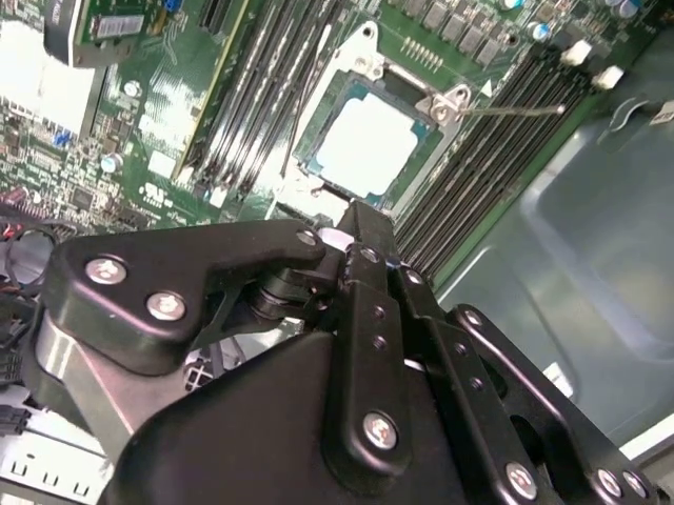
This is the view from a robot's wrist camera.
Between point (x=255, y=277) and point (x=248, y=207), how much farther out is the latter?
0.143 m

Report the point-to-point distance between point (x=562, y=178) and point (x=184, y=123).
0.206 m

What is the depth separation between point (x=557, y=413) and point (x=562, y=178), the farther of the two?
0.123 m

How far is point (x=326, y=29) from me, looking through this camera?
0.201 m

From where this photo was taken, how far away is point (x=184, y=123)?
0.227 m

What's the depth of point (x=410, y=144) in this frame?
0.221 m

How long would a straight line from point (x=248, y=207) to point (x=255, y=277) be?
0.150 m

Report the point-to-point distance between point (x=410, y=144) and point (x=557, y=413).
0.155 m

